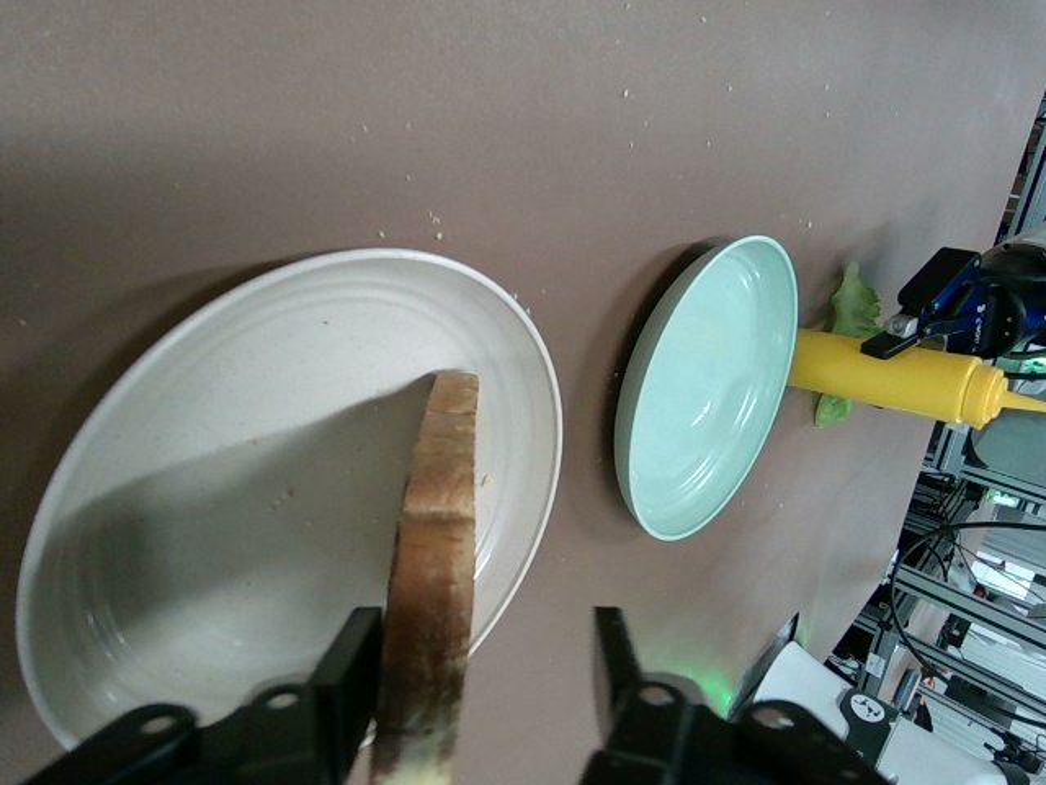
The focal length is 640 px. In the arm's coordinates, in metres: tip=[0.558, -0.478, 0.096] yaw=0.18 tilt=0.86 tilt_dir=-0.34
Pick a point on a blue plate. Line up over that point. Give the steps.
Blue plate: at (703, 388)
Where the gripper would land: (305, 490)
Error right in the image ≈ 0.284 m
Error up in the image ≈ -0.065 m (measured in the arm's xy plane; from this camera angle, the point appears above the landing spot)
Image right, in the arm's axes = (cos(yaw), sin(yaw)) = (cos(0.18), sin(0.18)) = (0.984, 0.179)
Image up, in the arm's axes = (-sin(yaw), cos(yaw)) = (-0.179, 0.984)
Move = error right × image right + error up × image up = 0.284 × (0.984, 0.179) + (-0.065) × (-0.179, 0.984) = (0.291, -0.013) m
Goal = tip + move = (0.558, -0.478) + (0.291, -0.013) = (0.849, -0.491) m
Distance to move = √(0.291² + (-0.013)²) = 0.291 m
Lined up already (within 0.02 m)? 0.291 ≥ 0.02, so no
